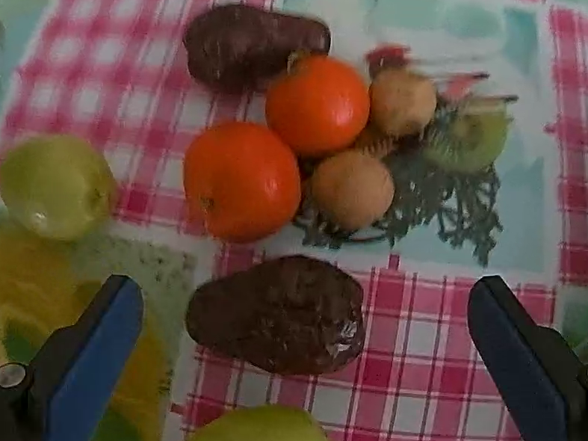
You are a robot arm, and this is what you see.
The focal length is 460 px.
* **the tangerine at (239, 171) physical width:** 3.7 cm.
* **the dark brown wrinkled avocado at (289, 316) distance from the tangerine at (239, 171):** 4.5 cm.
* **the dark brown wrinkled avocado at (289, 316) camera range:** 12.3 cm.
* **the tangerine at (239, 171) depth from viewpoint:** 13.6 cm.
